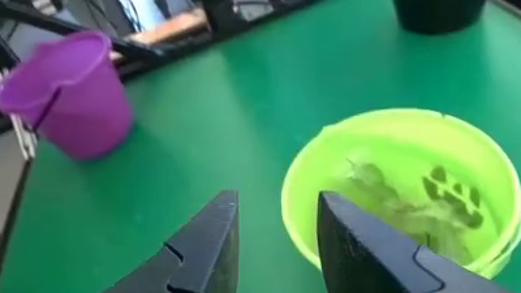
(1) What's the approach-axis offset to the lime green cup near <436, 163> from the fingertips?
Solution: ~20.8 cm
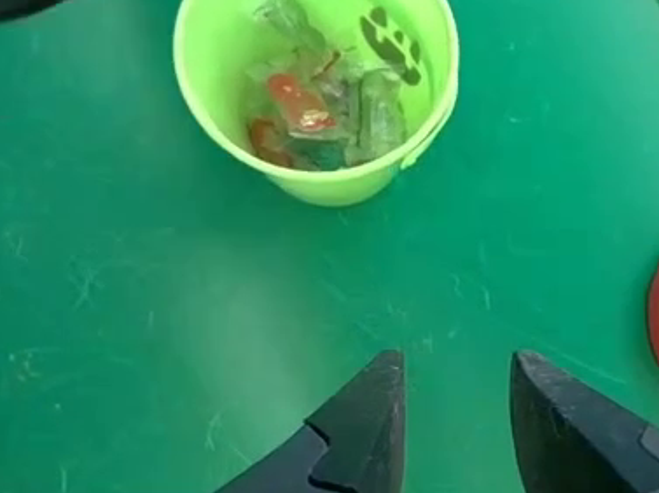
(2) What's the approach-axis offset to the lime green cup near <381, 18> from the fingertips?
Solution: ~30.2 cm
